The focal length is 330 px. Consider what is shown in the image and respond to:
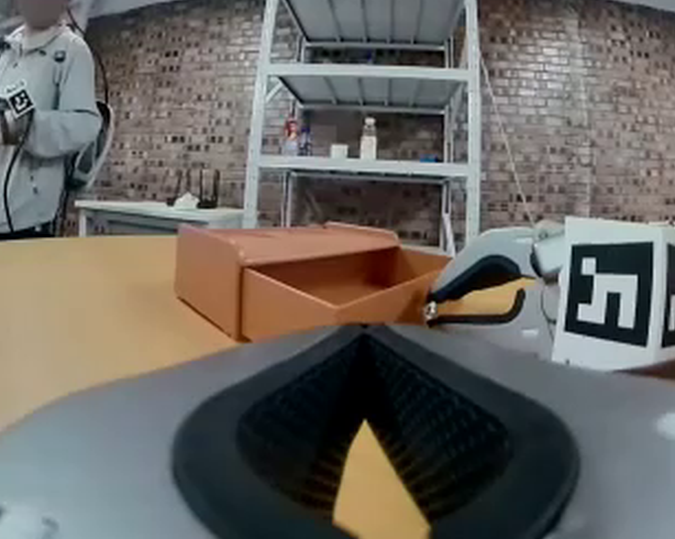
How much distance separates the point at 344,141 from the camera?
195.4 centimetres

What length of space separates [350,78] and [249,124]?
85.9 centimetres

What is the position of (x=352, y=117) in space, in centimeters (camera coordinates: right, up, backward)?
(9.3, 94.3, -192.1)

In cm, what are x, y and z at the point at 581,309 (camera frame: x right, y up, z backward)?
(13.3, -2.9, -16.4)

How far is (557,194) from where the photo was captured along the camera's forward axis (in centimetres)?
178.3

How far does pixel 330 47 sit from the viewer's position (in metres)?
1.806

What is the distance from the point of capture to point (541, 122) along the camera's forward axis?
5.598 feet

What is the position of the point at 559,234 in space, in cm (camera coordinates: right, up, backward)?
(15.1, 1.6, -20.1)

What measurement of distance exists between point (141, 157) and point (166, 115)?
360 millimetres

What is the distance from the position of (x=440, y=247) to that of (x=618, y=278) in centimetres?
191.2

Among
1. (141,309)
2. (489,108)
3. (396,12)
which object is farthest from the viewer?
(489,108)

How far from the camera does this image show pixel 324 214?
6.793 feet

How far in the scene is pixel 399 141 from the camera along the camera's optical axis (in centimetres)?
189.9

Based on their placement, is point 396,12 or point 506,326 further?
point 396,12

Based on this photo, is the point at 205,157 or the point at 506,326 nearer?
the point at 506,326

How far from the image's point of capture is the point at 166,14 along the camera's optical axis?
1916 mm

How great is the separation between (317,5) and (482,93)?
1.145 m

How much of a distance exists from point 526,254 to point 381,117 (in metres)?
1.906

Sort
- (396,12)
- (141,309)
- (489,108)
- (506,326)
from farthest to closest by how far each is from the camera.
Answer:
(489,108) > (396,12) > (141,309) > (506,326)

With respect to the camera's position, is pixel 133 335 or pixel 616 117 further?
pixel 616 117

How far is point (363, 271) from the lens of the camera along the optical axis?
0.422 meters

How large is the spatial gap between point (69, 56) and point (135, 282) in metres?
0.806

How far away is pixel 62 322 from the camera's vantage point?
28.5 cm
